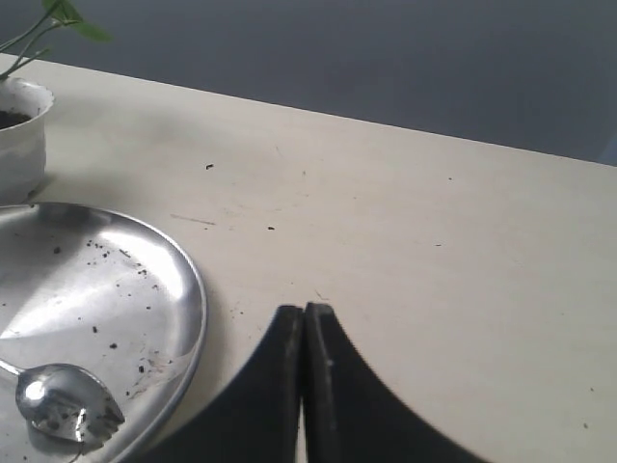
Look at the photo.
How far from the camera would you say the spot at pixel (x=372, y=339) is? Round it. about 35 centimeters
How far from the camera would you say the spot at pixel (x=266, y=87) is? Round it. about 89 centimeters
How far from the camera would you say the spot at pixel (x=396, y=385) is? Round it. about 32 centimeters
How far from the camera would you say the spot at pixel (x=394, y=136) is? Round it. about 64 centimeters
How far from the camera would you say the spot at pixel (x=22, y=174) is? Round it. about 40 centimeters
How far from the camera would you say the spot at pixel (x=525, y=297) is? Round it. about 41 centimeters
